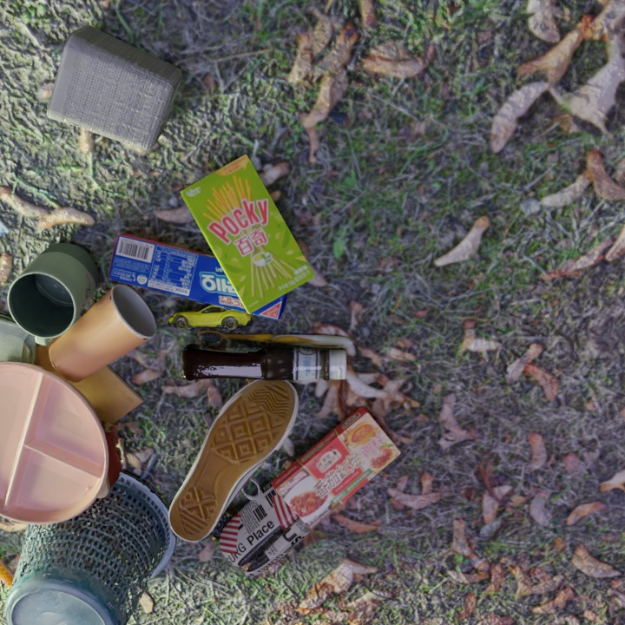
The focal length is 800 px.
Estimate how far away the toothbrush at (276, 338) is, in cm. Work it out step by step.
Edges: (198, 337), (353, 342)
Real span across the view ≈ 19.0 cm
Apparent span = √((353 − 198)² + (342 − 337)²) = 155 px
Distance = focal length × real span / apparent span = 800 × 19.0 / 155 = 98.1 cm
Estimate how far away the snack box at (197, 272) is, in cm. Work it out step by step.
Edges: (112, 255), (286, 299)
Real span across the view ≈ 20.9 cm
Apparent span = √((286 − 112)² + (299 − 255)²) = 179 px
Distance = focal length × real span / apparent span = 800 × 20.9 / 179 = 93.4 cm
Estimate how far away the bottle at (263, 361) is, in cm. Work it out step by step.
Edges: (182, 361), (347, 365)
Real span across the view ≈ 19.9 cm
Apparent span = √((347 − 182)² + (365 − 361)²) = 165 px
Distance = focal length × real span / apparent span = 800 × 19.9 / 165 = 96.5 cm
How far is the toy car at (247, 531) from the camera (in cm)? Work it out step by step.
Edges: (277, 506), (225, 558)
Real span across the view ≈ 10.3 cm
Apparent span = √((277 − 225)² + (558 − 506)²) = 74 px
Distance = focal length × real span / apparent span = 800 × 10.3 / 74 = 111.4 cm
